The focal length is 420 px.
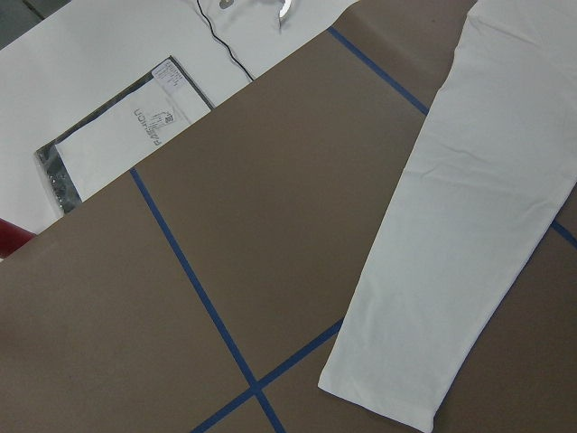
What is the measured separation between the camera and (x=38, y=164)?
88.2cm

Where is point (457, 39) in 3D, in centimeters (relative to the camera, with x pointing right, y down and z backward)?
(25.4, -26.7, -63.3)

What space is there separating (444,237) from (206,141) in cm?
38.6

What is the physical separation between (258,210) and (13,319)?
0.403 m

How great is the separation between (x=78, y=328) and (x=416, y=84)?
60.0 cm

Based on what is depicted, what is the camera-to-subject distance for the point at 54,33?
3.429 feet

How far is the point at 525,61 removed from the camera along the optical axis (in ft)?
1.935

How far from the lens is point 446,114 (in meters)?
0.587

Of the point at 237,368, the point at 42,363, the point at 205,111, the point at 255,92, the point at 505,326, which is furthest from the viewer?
the point at 205,111

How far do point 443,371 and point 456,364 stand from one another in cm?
1.6

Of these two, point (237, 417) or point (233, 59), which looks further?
point (233, 59)

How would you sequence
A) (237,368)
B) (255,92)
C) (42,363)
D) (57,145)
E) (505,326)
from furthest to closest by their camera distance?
(57,145)
(255,92)
(42,363)
(237,368)
(505,326)

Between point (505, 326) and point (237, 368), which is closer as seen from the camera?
point (505, 326)

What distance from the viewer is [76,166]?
85.3cm

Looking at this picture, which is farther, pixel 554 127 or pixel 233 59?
pixel 233 59

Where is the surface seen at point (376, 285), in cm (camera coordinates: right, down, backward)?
(10.8, 8.5, -51.8)

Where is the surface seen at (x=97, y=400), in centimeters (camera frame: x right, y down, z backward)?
(-24.8, 23.9, -54.3)

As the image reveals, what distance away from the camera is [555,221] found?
0.497 m

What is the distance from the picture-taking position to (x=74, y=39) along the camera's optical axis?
1.020 metres

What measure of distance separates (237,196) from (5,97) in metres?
0.750

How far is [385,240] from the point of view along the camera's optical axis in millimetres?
537

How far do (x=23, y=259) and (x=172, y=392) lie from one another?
34.1 centimetres

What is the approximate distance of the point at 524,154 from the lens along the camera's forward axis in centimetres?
53.8
